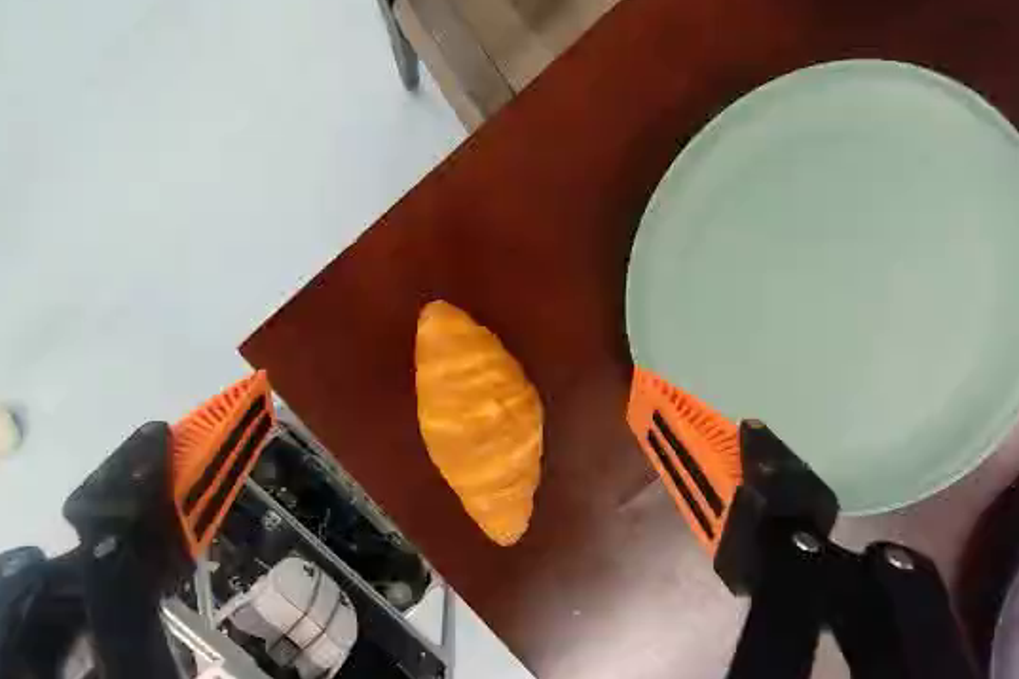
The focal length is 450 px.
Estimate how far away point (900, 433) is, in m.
0.265
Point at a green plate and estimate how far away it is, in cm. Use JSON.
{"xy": [835, 272], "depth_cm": 26.1}
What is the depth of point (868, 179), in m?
0.255
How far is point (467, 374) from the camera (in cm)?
24.3
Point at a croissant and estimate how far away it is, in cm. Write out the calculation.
Location: (477, 401)
Opposite edges: (479, 325), (479, 524)
Size in pixels = 524 − 325 = 199 px
Actual size ≈ 11.4 cm
Depth = focal length × actual size ÷ size in pixels = 450 × 11.4 ÷ 199 = 25.8 cm
